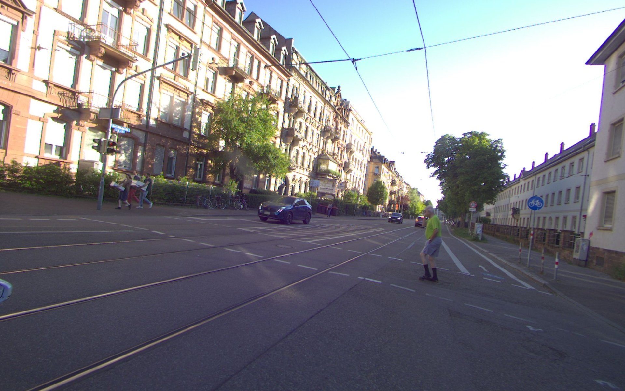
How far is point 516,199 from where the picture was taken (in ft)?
206

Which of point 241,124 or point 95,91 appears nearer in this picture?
point 95,91

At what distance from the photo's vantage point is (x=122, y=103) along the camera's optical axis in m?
20.3

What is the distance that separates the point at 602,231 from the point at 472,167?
63.0 ft

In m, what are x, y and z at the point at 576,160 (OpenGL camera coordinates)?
(28.55, 4.60, -34.88)

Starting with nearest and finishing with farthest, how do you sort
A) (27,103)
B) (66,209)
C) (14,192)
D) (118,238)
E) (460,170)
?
(118,238)
(66,209)
(14,192)
(27,103)
(460,170)

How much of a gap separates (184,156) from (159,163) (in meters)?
2.26

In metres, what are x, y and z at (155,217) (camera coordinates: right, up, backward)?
(-7.49, -0.61, -15.22)

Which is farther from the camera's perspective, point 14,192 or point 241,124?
point 241,124

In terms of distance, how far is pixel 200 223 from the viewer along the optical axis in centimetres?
1475

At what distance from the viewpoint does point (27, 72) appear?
1559cm

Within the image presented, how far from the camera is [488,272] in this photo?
1155 centimetres

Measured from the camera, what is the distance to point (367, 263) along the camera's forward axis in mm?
9295

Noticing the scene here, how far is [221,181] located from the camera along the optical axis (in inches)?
1196

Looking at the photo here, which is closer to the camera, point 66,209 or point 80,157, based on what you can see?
point 66,209

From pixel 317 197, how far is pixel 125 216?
31.3m

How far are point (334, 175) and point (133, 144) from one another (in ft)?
109

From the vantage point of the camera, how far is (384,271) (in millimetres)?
8367

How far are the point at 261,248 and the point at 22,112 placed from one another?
15022 mm

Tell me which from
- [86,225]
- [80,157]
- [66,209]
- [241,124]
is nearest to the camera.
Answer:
[86,225]

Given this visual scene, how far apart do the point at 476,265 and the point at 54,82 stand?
73.3 ft

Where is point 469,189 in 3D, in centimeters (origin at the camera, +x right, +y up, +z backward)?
(1646, 153, -3391)

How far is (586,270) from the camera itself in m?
14.6
